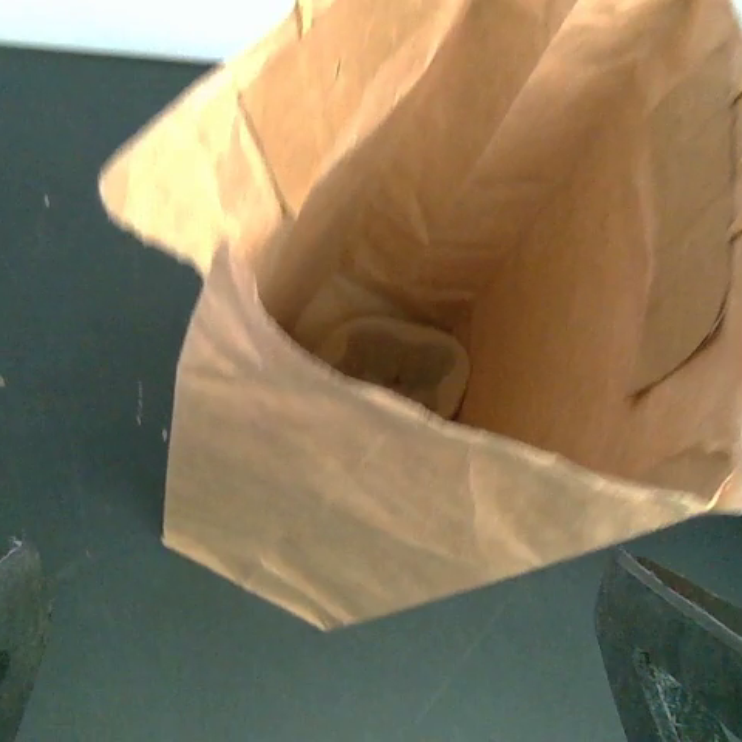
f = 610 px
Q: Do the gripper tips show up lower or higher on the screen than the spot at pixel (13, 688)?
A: higher
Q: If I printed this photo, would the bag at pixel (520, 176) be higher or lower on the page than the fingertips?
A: higher
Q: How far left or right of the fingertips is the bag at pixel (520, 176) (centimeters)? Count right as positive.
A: 11.2
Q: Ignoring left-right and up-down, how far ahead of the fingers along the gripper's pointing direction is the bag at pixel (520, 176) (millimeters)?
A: 299
